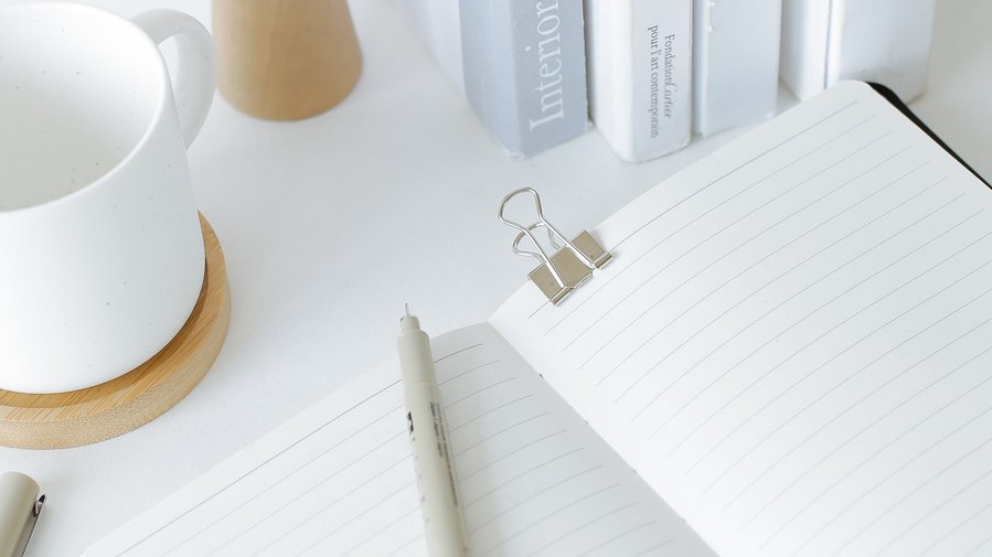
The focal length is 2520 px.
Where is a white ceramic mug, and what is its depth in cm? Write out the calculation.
Position in the image: (45, 188)
Endpoints: (39, 391), (50, 2)
Span in the image = sqrt((50 - 39)**2 + (391 - 2)**2) = 389 px
Physical span ~ 9.9 cm
Depth = focal length * physical span / span in the image = 2520 * 9.9 / 389 = 64.1 cm
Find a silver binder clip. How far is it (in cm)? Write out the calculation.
Position in the image: (556, 261)
Endpoints: (502, 199), (585, 279)
Span in the image = sqrt((585 - 502)**2 + (279 - 199)**2) = 115 px
Physical span ~ 3.0 cm
Depth = focal length * physical span / span in the image = 2520 * 3.0 / 115 = 65.7 cm
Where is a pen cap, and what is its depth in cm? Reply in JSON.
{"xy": [0, 538], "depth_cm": 63.2}
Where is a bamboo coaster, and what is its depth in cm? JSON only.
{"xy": [67, 406], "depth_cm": 65.1}
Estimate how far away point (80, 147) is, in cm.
67.4
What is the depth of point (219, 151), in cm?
73.4
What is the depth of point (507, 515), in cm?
60.6
